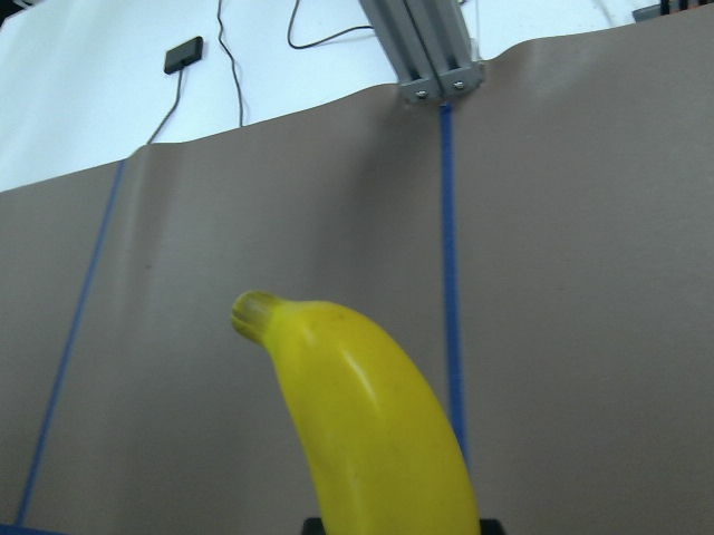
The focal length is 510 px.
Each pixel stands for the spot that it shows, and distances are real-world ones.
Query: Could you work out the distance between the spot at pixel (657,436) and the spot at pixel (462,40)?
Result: ~299 mm
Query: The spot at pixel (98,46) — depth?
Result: ~1015 mm
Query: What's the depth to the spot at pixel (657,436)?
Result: ~281 mm
